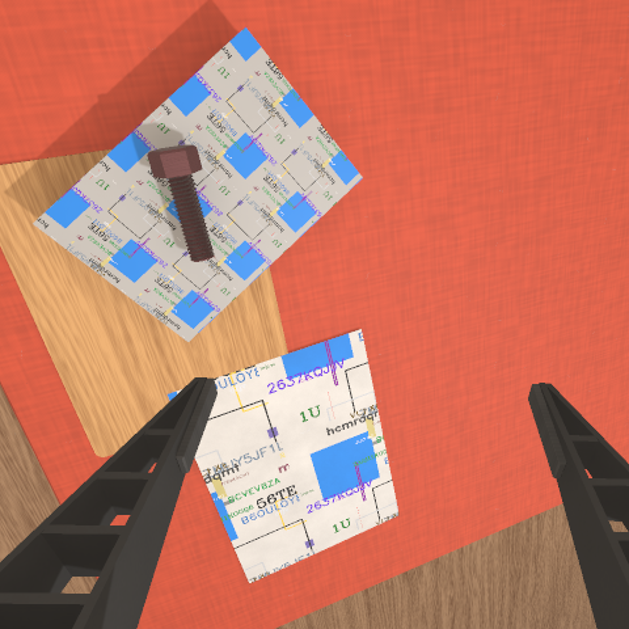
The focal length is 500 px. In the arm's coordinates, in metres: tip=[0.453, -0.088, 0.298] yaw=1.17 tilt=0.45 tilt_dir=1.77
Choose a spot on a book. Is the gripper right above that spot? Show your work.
Book: pixel (236, 185)
Where the gripper would land: (241, 208)
Gap right in the image ≈ -0.002 m
Gap up in the image ≈ 0.020 m
Image right, in the arm's axes = (cos(yaw), sin(yaw)) = (cos(1.17), sin(1.17)) = (0.390, 0.921)
Image up, in the arm's axes = (-sin(yaw), cos(yaw)) = (-0.921, 0.390)
Move = gap right × image right + gap up × image up = -0.002 × (0.390, 0.921) + 0.020 × (-0.921, 0.390) = (-0.019, 0.006) m
New position = tip + move = (0.453, -0.088) + (-0.019, 0.006) = (0.434, -0.082) m
Distance to move = √((-0.019)² + 0.006²) = 0.01992 m
Lined up (within 0.02 m)? 0.01992 < 0.02, so yes
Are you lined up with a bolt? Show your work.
Bolt: pixel (184, 194)
Where the gripper would land: (241, 208)
Gap right in the image ≈ -0.044 m
Gap up in the image ≈ 0.017 m
Image right, in the arm's axes = (cos(yaw), sin(yaw)) = (cos(1.17), sin(1.17)) = (0.390, 0.921)
Image up, in the arm's axes = (-sin(yaw), cos(yaw)) = (-0.921, 0.390)
Move = gap right × image right + gap up × image up = -0.044 × (0.390, 0.921) + 0.017 × (-0.921, 0.390) = (-0.033, -0.034) m
New position = tip + move = (0.453, -0.088) + (-0.033, -0.034) = (0.420, -0.122) m
Distance to move = √((-0.033)² + (-0.034)²) = 0.047 m
Lined up (within 0.02 m)? 0.047 ≥ 0.02, so no
